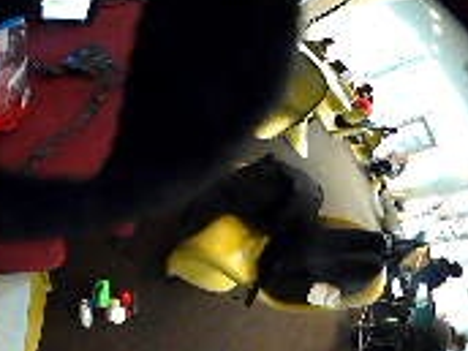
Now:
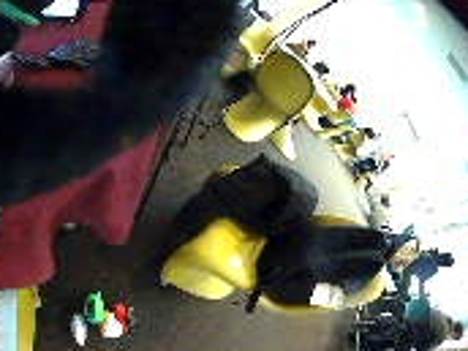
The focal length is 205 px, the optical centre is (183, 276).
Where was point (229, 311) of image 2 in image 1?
[230, 305]
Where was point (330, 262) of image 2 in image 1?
[329, 263]
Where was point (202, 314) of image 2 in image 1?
[204, 306]
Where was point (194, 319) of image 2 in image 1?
[196, 311]
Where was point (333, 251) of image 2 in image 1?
[332, 252]
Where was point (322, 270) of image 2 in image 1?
[321, 270]
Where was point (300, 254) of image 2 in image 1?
[301, 253]
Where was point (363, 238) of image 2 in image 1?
[364, 240]
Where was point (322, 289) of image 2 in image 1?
[320, 289]
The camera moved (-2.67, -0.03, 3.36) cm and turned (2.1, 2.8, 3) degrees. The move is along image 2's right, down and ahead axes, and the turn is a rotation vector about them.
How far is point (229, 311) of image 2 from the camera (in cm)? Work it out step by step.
In image 1: (230, 305)
Lens distortion: small
With the camera's turn undone = (230, 305) rotated by (-2.1, -2.8, -3) degrees = (221, 310)
Parallax in x = 221 − 229 = -8 px, too small to triangulate
Depth ≈ 109.2 cm
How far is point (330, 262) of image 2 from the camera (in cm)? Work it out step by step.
In image 1: (329, 263)
Lens distortion: too large to triangulate
Depth ≈ 52.4 cm
